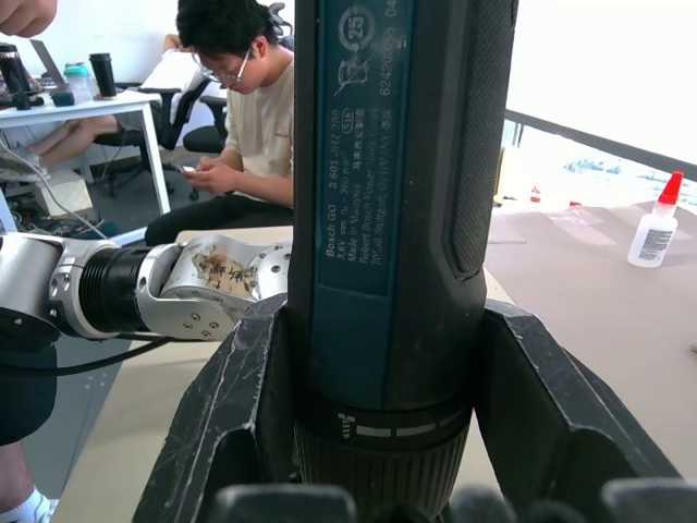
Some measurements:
Tell me how far into the scene the spot at pixel 236,26 sits, measured from the camera. [centimeters]
103.8
So is the spot at pixel 321,426 further from the camera than 10 cm, would you say? (Y/N)
N
Give me the range from the camera to the seated person at pixel 252,121. [centimeters]
121.4
Tell which is farther away: the spot at pixel 433,99 or the spot at pixel 242,153.
spot at pixel 242,153
the spot at pixel 255,123 further than 210 cm from cam
(Y/N)
N
